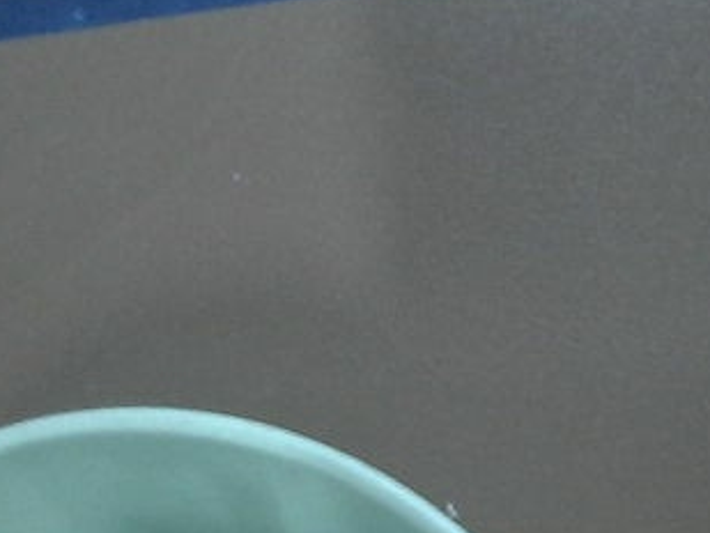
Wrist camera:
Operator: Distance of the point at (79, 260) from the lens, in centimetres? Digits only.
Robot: 20.6
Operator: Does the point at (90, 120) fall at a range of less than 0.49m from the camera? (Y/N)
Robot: Y.
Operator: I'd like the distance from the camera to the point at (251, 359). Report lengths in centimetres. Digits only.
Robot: 19.3
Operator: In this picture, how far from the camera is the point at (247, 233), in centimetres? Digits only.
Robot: 19.7
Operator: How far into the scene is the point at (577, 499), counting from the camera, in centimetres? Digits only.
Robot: 17.1
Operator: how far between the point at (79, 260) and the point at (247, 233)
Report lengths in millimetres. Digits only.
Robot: 33
